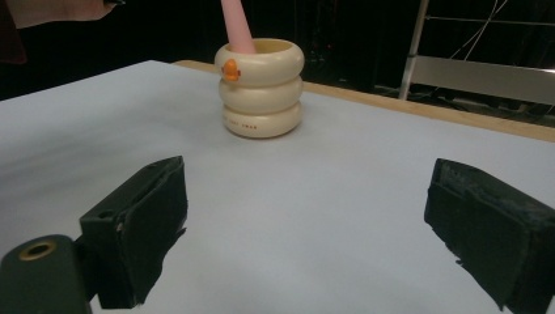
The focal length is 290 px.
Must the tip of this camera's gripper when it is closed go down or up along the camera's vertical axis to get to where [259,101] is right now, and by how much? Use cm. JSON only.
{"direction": "up", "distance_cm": 6.7}

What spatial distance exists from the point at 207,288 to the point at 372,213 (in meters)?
0.141

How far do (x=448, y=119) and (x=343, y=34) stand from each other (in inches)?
67.97

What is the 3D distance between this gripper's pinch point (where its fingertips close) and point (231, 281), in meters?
0.115

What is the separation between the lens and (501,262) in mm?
65

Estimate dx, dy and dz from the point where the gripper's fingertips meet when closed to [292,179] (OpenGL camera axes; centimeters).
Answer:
(0.6, -1.6, -16.6)

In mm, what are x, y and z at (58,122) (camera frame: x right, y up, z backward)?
(-306, 48, -395)

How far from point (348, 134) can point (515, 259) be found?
297 mm

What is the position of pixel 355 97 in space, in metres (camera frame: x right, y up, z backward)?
(0.137, 0.104, -0.499)

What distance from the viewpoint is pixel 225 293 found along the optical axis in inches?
7.17

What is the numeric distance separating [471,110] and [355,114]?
5.928 ft

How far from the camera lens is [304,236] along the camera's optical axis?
0.219 metres

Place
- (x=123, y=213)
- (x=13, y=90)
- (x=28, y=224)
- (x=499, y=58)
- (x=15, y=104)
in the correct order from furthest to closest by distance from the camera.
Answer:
1. (x=499, y=58)
2. (x=13, y=90)
3. (x=15, y=104)
4. (x=28, y=224)
5. (x=123, y=213)

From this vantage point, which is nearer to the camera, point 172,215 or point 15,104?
point 172,215

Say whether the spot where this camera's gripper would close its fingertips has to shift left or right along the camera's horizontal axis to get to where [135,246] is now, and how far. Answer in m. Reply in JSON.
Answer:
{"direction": "left", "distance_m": 0.043}

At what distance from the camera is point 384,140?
1.101 feet

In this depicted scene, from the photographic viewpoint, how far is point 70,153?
0.325m

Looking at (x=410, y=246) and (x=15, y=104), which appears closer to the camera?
(x=410, y=246)

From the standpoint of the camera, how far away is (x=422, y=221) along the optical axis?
229 mm

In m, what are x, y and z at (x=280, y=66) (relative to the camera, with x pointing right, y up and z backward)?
(0.004, 0.095, -0.299)

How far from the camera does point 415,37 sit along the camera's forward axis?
4.783ft

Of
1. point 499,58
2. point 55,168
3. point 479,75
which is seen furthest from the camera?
point 499,58

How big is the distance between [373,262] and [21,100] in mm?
584

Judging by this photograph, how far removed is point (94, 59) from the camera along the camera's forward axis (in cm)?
80.6

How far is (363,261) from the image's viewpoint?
200 millimetres

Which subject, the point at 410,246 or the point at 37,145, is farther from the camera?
the point at 37,145

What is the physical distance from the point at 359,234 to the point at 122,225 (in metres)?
0.190
